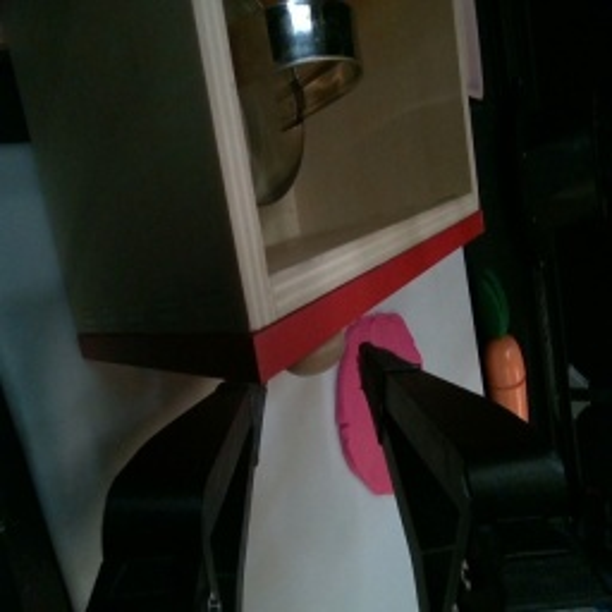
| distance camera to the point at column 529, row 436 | 7.7 centimeters. |
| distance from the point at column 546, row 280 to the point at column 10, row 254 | 72.5 centimeters. |
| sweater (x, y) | Can't see any sweater. |
